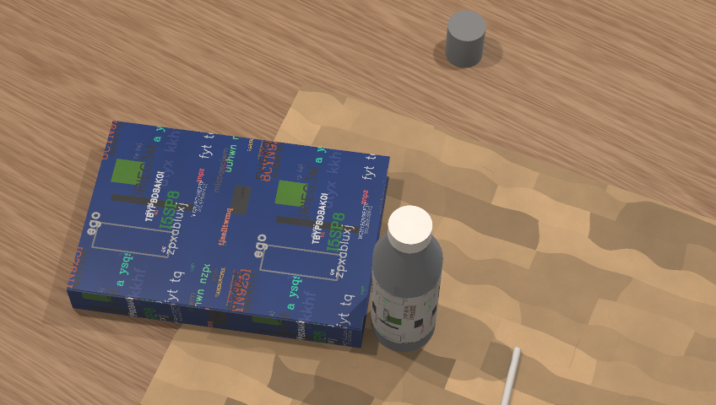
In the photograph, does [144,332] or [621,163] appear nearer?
[144,332]

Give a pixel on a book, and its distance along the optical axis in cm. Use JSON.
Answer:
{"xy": [231, 234], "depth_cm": 115.8}

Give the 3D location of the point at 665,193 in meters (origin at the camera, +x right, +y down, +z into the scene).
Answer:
(0.246, -0.007, 1.218)

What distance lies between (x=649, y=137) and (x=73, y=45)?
48.8cm

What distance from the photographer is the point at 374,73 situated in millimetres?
1275

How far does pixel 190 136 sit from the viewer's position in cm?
120.3

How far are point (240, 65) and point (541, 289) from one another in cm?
32.0

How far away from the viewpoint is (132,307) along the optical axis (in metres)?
1.144

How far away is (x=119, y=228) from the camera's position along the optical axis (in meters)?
1.160

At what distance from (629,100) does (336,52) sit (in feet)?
0.814

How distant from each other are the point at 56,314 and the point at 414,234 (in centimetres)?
30.8

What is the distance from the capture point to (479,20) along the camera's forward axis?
125.6cm

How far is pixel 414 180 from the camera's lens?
122.1 cm

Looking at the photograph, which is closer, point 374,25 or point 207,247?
point 207,247

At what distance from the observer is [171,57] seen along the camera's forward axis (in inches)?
50.46

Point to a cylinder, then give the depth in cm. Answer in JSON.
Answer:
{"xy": [465, 39], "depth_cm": 124.7}

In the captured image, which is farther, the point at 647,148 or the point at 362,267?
the point at 647,148

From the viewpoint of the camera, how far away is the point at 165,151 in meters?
1.195

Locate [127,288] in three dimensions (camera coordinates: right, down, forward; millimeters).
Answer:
(-172, 64, 1134)
